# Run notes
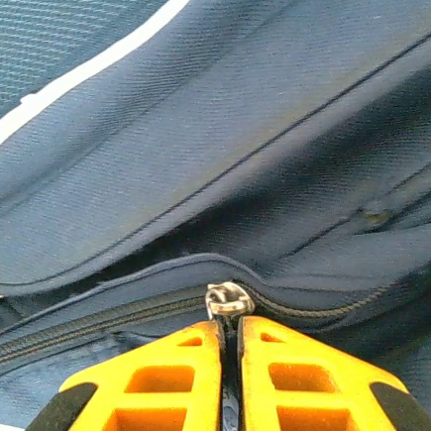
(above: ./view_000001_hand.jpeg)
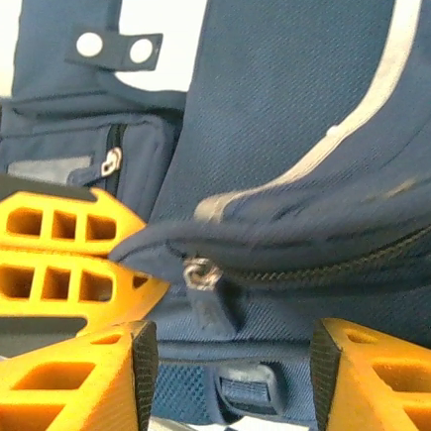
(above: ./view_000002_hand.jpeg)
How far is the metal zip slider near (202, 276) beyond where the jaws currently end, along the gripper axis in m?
Around 0.017 m.

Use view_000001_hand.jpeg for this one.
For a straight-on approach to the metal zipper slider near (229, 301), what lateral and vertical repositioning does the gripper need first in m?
Left 0.001 m / up 0.008 m.

